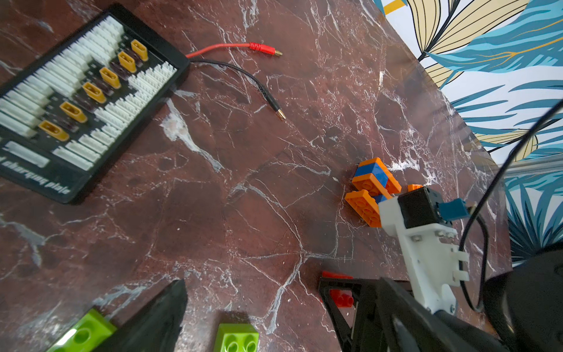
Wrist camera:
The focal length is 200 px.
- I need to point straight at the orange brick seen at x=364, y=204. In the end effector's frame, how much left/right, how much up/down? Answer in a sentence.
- To center the orange brick seen at x=364, y=204 on the tool axis, the gripper moves 11.4 centimeters to the right and 6.5 centimeters down.
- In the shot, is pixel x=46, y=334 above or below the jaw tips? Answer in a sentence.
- In the shot, pixel x=46, y=334 is below the jaw tips.
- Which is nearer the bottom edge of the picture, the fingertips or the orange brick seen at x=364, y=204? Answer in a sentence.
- The fingertips are nearer the bottom of the picture than the orange brick seen at x=364, y=204.
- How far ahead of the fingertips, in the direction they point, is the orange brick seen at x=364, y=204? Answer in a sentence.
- For the fingertips to be even with the orange brick seen at x=364, y=204, the arm must advance 15.9 centimeters.
